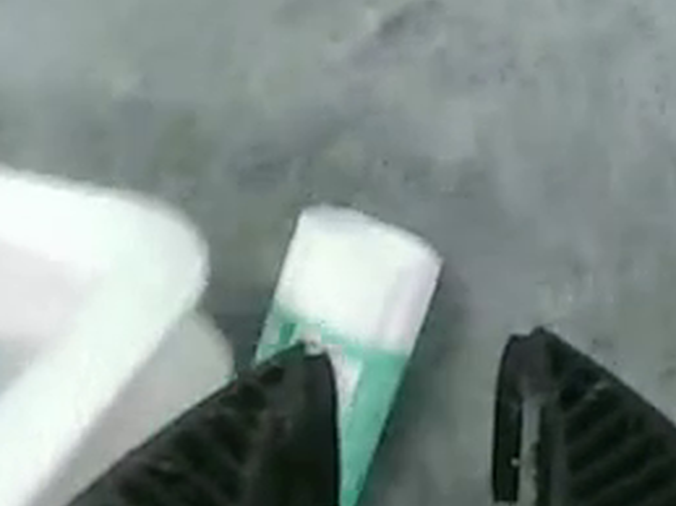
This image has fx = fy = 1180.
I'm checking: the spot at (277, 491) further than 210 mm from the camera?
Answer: Nope.
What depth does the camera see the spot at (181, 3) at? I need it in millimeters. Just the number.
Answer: 158
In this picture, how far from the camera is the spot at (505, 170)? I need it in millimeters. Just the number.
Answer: 157
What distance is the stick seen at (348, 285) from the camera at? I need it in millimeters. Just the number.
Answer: 150
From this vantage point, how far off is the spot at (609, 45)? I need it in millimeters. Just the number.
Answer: 152
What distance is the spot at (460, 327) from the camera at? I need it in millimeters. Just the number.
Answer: 161
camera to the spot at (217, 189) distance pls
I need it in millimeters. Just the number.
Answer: 162
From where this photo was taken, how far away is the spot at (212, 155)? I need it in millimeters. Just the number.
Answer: 161
